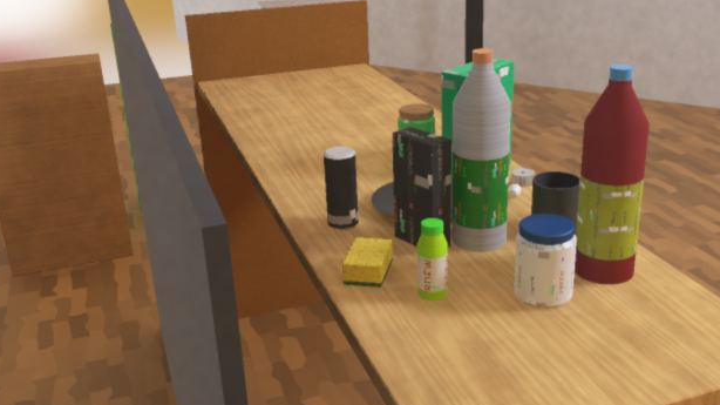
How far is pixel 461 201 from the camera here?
1.256 meters

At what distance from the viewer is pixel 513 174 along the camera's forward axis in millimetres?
1517

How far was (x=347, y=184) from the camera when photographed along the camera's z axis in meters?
1.336

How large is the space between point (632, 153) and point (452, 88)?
1.543 feet

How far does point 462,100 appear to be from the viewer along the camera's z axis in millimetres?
1199

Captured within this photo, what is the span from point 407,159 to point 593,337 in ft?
1.310

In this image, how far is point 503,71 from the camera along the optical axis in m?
1.525

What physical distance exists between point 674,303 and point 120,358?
1815 mm

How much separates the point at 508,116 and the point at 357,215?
32.0cm

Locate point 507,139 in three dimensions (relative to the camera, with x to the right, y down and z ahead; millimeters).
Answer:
(224, -96, 1219)

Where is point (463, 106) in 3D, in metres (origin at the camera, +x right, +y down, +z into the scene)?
(0.154, -0.143, 1.195)

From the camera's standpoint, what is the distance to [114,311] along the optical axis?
2.723m

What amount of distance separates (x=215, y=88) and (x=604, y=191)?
4.567 feet

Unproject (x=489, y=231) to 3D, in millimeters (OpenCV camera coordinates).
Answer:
(204, 46, 1261)

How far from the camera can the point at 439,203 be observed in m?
1.248

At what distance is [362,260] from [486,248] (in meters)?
0.212

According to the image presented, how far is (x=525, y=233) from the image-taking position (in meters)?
1.082

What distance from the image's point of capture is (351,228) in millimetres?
1371
